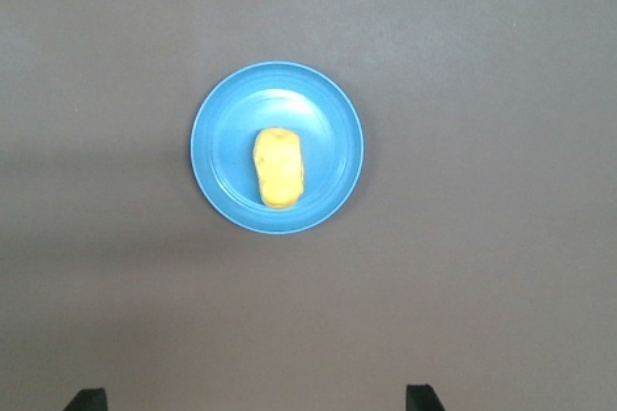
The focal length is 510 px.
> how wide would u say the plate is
195 millimetres.
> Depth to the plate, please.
593 millimetres.
